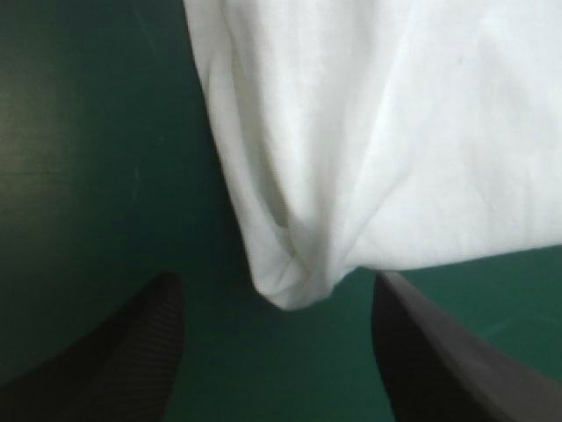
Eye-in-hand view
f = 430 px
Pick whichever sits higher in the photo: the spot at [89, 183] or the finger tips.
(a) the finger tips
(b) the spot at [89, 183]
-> (b) the spot at [89, 183]
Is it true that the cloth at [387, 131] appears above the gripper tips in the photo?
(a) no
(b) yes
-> (b) yes
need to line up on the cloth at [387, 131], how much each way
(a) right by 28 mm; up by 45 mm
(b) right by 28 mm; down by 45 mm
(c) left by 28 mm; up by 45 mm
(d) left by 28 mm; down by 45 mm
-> (a) right by 28 mm; up by 45 mm
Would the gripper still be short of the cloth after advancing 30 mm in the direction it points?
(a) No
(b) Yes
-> (a) No
